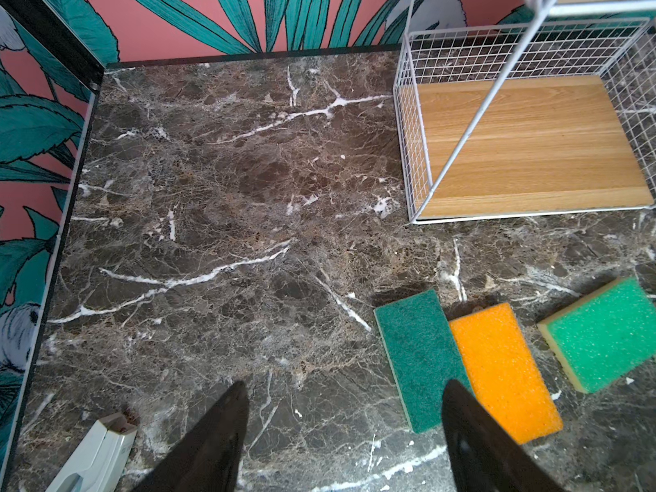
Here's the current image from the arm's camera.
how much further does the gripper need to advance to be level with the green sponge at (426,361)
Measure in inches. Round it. It's 5 inches.
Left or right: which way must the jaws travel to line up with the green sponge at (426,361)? It's right for the green sponge at (426,361).
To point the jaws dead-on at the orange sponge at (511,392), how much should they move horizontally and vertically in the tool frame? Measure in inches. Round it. Move 7 inches right and 6 inches down.
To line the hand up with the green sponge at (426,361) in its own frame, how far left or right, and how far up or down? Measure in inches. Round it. You'd move 3 inches right and 6 inches down.
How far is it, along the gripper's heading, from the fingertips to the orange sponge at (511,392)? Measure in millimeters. 116 millimeters from the fingertips.
